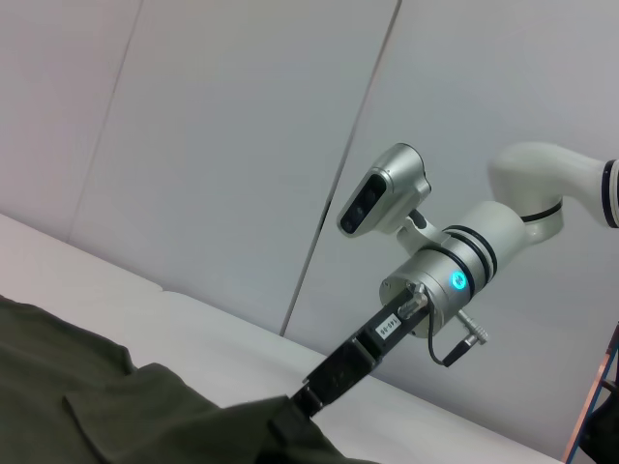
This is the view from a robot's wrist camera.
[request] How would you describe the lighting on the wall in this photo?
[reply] The wall is lit softly and fairly evenly, with no harsh shadows.
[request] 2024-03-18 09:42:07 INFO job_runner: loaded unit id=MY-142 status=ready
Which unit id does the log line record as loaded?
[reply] The log line records the unit id as MY-142.
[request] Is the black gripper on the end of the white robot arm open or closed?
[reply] It looks closed.
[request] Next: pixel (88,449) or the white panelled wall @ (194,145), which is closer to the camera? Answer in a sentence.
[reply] It's pixel (88,449).
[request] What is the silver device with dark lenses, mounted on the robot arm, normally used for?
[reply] It is a camera, normally used to let the robot see what it is working on.
